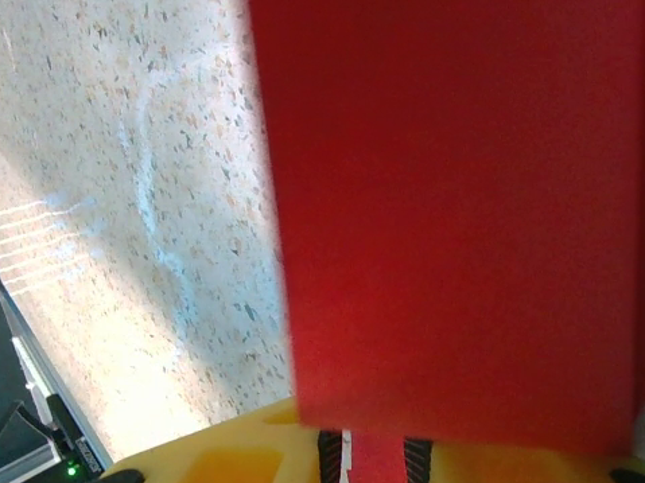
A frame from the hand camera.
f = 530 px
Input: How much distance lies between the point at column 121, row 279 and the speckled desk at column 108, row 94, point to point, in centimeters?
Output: 8.4 centimetres.
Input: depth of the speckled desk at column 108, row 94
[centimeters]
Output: 16.5 centimetres.
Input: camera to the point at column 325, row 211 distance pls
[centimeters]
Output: 6.6 centimetres.
